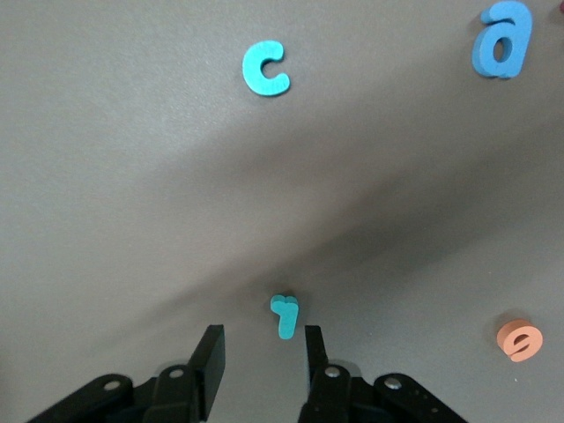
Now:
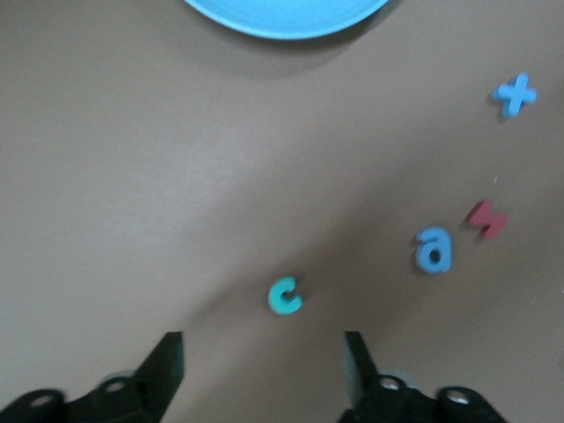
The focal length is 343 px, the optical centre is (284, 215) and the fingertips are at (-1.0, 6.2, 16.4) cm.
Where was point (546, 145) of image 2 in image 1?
out of view
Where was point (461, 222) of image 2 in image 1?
[551, 10]
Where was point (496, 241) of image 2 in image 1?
out of view
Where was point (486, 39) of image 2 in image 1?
out of view
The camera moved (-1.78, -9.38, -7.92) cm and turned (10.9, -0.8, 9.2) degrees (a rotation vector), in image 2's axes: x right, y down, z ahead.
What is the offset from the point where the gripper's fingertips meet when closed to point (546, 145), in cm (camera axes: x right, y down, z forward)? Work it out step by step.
In image 1: out of view, so can't triangulate
Depth: about 26.1 cm
Right of the camera: about 20.2 cm
Down from the camera: about -5.4 cm
From the fingertips = (right, down, depth) - fingertips = (20.2, -5.4, 26.1) - (-1.0, 6.2, 16.4) = (21.2, -11.6, 9.7) cm
Would closing now pinch that exact spot? no
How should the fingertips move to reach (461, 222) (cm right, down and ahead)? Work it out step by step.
In image 1: (551, 10)
Lens distortion: small
Without the rotation = (551, 10) rotated by (-10.9, 0.8, -9.2) degrees = (504, 53)
Parallax in y = 53 - 222 = -169 px
Pixels from centre = 53 - 215 = -162 px
Depth = (focal length * move down - pixels from centre * move ahead) / parallax = (343 * (-9.38) - (-162) * (-7.92)) / (-169) = (-3217.34 - 1283.04) / (-169) = -4500.38 / (-169) = 26.6 cm
Right of the camera = (x - centre x) * depth / focal length = (461 - 284) * 26.6 / 343 = 13.7 cm
Down from the camera = (y - centre y) * depth / focal length = (222 - 215) * 26.6 / 343 = 0.5 cm
From the fingertips = (right, down, depth) - fingertips = (13.7, 0.5, 26.6) - (-1.0, 6.2, 16.4) = (14.7, -5.7, 10.2) cm
Would closing now pinch that exact spot? no
